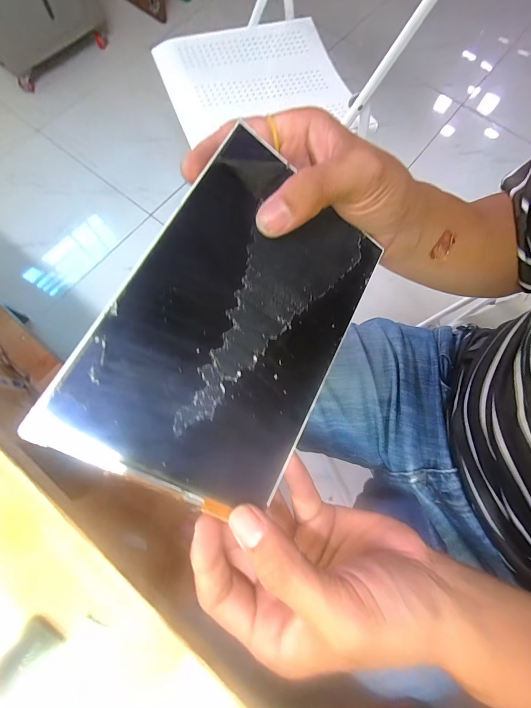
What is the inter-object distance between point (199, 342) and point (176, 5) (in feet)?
5.694

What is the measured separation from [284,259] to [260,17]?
88.4cm

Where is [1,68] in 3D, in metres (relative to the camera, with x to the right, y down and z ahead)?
(-0.914, -0.988, 1.060)

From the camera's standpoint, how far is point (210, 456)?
0.147 meters

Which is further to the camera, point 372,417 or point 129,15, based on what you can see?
point 129,15

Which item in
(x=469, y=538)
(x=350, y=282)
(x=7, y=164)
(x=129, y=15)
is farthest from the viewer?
(x=129, y=15)

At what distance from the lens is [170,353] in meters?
0.143

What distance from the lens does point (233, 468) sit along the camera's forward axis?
0.498 feet

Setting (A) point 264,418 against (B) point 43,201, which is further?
(B) point 43,201

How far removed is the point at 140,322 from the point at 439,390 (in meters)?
0.342

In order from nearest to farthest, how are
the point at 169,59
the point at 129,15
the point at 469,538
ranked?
the point at 469,538 → the point at 169,59 → the point at 129,15

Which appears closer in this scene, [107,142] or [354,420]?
[354,420]

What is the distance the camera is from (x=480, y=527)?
30.4 centimetres

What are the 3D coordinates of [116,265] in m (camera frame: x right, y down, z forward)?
(-0.460, -0.273, 0.942)

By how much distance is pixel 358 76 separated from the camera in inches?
54.69

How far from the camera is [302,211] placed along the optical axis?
154 millimetres

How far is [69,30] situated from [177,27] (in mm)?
421

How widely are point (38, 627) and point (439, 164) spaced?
1524 millimetres

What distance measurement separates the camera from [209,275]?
152 mm

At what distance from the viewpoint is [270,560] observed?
0.428ft

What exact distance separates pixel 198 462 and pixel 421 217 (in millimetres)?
200

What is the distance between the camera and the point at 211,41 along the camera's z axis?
66.5cm

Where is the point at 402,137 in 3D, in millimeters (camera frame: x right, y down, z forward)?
(666, -1057, 1491)
